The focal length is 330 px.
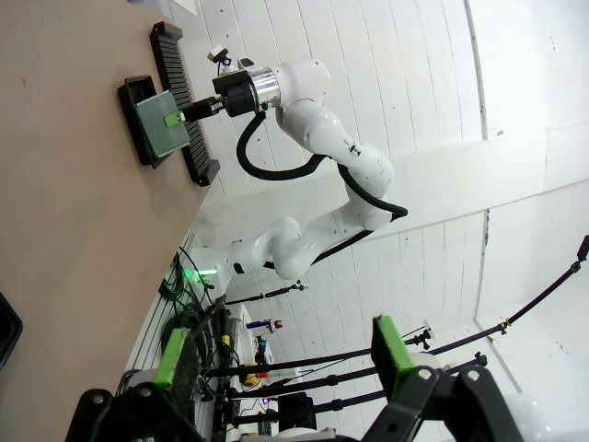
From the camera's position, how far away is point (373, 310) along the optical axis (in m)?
2.737

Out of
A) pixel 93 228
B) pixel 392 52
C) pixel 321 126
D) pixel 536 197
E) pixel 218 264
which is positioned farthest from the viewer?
pixel 536 197

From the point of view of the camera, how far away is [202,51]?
5.860ft

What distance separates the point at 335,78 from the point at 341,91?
3.57 inches

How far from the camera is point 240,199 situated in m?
2.226

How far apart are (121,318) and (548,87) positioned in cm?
286.2

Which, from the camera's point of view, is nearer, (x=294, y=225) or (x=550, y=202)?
(x=294, y=225)

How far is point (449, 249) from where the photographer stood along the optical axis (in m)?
2.466

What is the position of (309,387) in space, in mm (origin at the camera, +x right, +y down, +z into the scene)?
(56, 535, 1004)

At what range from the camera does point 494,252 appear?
2503mm

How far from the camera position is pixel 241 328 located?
1297 millimetres

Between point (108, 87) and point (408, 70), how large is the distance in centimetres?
186.8

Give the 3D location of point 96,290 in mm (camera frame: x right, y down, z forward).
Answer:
(-267, 89, 390)

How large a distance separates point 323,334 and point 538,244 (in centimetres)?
220.4

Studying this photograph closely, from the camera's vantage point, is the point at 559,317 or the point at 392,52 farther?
the point at 559,317

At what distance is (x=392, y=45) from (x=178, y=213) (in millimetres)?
1736

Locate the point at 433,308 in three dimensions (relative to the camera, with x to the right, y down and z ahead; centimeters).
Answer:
(127.8, 75.5, 277.0)

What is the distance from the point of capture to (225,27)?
5.661ft

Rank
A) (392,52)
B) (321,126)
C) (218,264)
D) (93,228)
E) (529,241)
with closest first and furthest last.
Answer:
(93,228)
(321,126)
(218,264)
(392,52)
(529,241)

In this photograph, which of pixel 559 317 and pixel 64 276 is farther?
pixel 559 317

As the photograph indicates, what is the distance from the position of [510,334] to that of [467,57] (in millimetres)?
2485

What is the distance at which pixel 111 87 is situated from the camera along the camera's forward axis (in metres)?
0.515

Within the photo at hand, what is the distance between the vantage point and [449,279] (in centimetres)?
262.0
